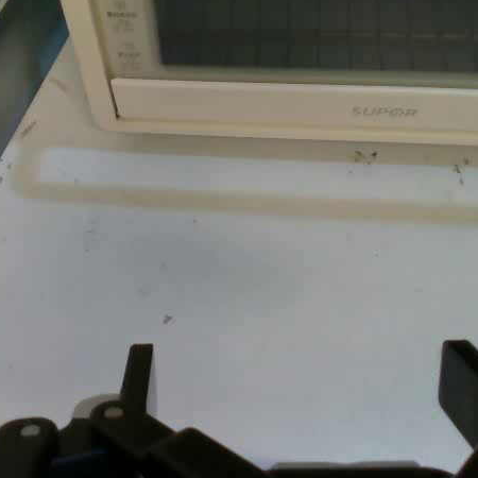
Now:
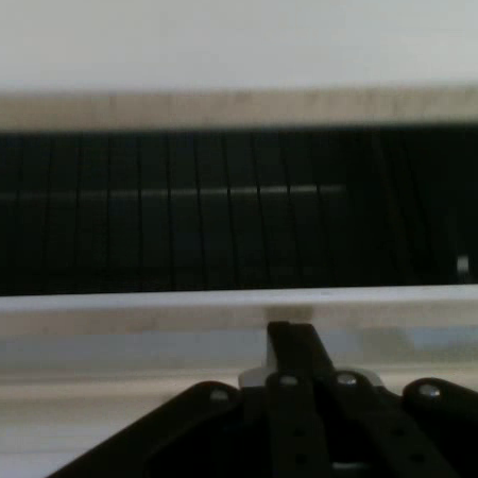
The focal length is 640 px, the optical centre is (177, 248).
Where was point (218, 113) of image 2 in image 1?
out of view
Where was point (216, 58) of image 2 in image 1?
out of view
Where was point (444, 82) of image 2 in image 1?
out of view
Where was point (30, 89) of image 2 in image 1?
out of view
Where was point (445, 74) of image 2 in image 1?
out of view
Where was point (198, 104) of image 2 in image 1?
out of view
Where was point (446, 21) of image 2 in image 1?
out of view
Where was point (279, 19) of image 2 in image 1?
out of view
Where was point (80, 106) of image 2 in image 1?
out of view
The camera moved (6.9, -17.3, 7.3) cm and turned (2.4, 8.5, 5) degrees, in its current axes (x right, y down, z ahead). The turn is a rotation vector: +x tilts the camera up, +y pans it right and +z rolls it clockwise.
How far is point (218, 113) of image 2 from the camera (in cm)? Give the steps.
Same point in image 1: out of view, so can't triangulate
Estimated depth ≈ 20.5 cm
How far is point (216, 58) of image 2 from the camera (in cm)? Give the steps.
Same point in image 1: out of view, so can't triangulate
Estimated depth ≈ 20.5 cm
